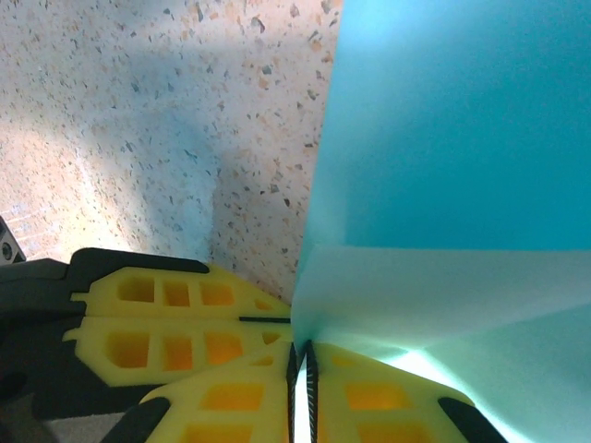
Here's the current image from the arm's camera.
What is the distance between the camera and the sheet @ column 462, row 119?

It's roughly 0.067 metres from the lens.

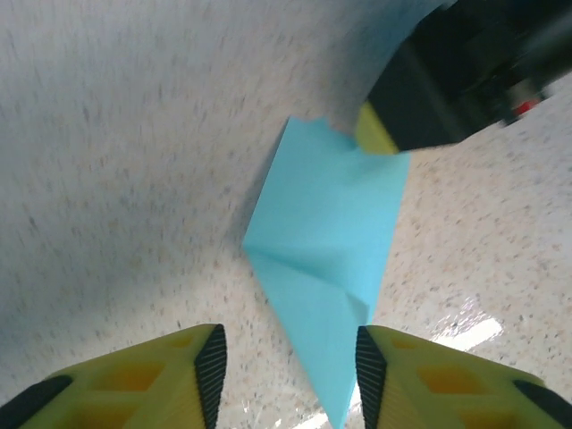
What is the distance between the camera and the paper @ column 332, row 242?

It's roughly 0.244 metres from the lens.

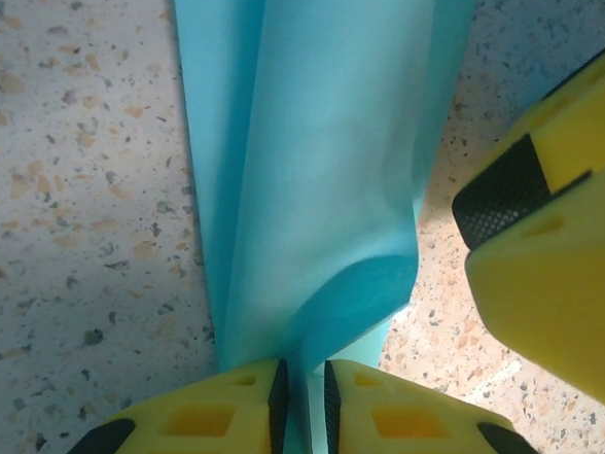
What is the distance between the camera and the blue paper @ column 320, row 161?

It's roughly 0.089 metres from the lens.

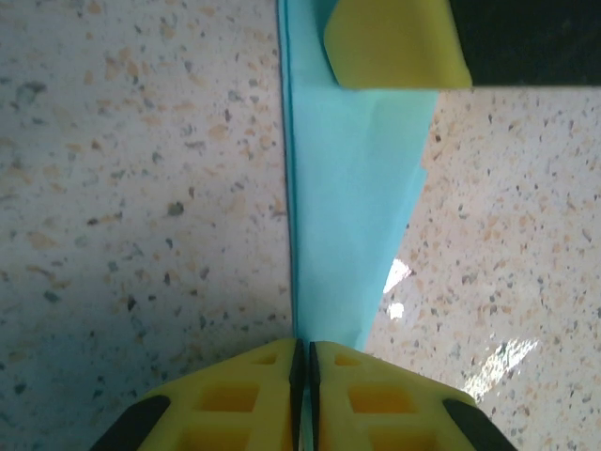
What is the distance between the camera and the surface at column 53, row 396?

It's roughly 0.076 metres from the lens.

